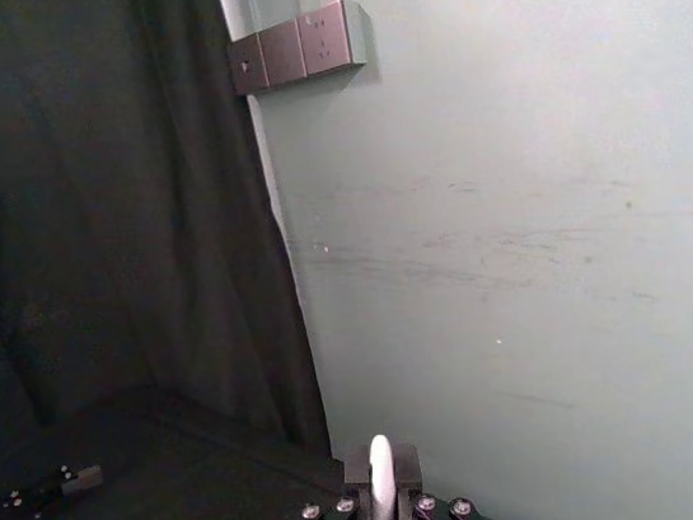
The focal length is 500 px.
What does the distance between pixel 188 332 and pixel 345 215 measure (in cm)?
37.4

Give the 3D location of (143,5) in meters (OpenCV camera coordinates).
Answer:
(-0.325, -0.407, 0.805)

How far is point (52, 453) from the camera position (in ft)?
2.416

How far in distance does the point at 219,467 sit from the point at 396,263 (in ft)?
1.353

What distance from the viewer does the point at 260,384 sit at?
102.4 centimetres

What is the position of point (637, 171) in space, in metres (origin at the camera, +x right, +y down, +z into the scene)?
(0.340, -0.104, 0.583)

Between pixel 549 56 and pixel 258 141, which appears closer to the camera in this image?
pixel 549 56

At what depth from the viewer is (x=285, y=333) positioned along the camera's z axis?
98.8cm

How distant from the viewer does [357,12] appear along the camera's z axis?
72.5 centimetres

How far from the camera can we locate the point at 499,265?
726 millimetres

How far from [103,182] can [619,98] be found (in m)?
0.757

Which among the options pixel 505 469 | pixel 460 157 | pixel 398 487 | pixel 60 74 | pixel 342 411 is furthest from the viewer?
pixel 342 411

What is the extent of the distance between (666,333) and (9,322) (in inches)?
36.87

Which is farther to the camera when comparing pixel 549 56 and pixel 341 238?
pixel 341 238

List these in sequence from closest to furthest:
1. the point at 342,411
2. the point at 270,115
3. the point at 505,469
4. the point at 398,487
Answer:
the point at 398,487, the point at 505,469, the point at 270,115, the point at 342,411

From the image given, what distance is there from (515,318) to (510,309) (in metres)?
0.015

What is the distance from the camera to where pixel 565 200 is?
25.32 inches

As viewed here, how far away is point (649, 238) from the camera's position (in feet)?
1.960

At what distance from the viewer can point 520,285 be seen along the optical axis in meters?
0.715

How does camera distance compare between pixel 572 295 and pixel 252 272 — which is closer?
pixel 572 295

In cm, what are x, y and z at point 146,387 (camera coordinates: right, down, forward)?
(-36.1, 23.1, 89.7)

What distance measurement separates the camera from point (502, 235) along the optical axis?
2.323 ft

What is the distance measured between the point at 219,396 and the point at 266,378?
0.099m
